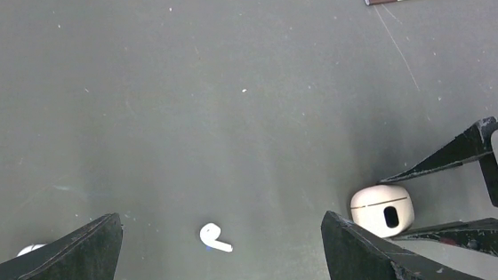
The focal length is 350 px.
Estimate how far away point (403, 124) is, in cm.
33.5
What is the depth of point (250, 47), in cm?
33.3
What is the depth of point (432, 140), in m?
0.335
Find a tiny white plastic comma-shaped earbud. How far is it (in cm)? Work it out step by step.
Pixel: (213, 238)
Edges: (204, 225), (221, 251)
Span in pixels = √((221 - 204)² + (251 - 225)²) = 31 px
Actual span ≈ 2.7 cm
Depth = focal length × actual span / span in pixels = 350 × 2.7 / 31 = 30.5 cm
